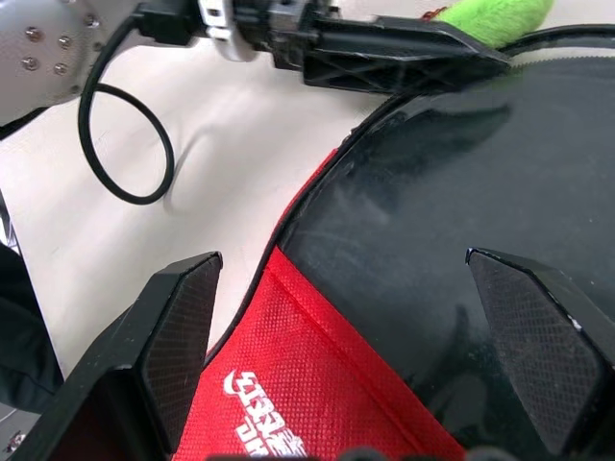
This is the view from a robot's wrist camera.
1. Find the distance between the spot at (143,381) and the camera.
Approximately 61 millimetres.
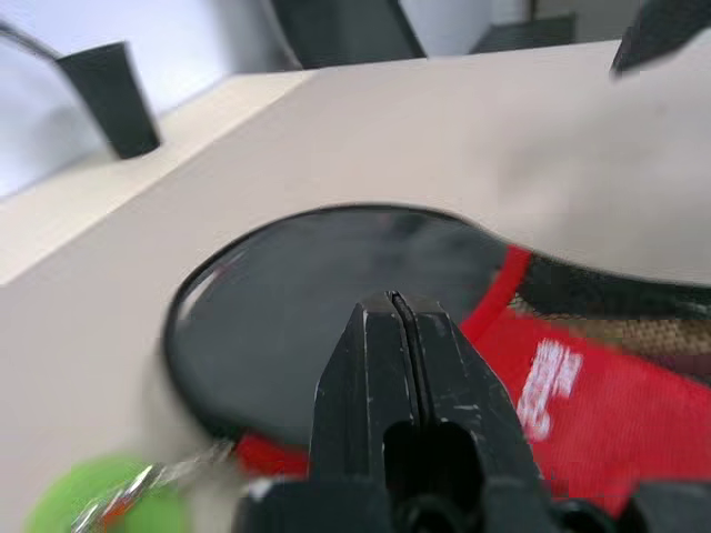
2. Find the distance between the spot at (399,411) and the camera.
Approximately 61 millimetres.
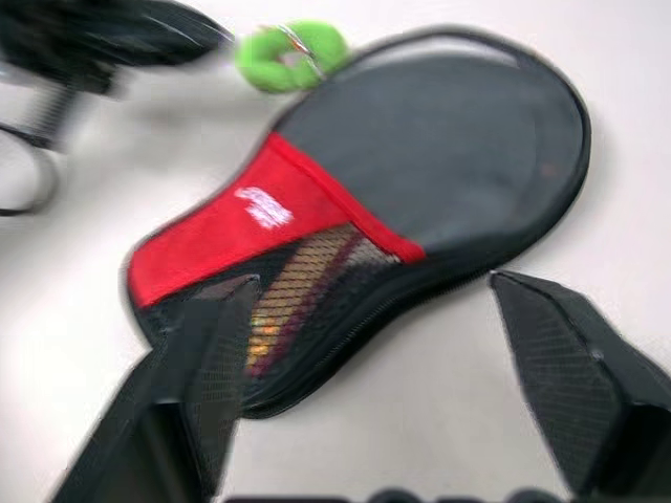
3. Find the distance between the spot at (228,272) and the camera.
Approximately 196 millimetres.
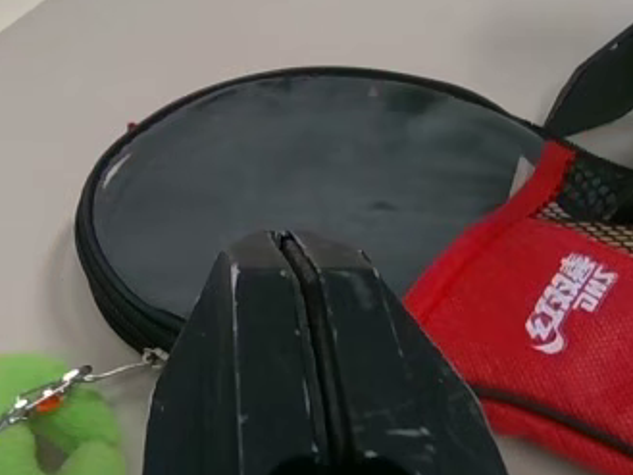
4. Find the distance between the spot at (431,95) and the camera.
Approximately 338 millimetres.
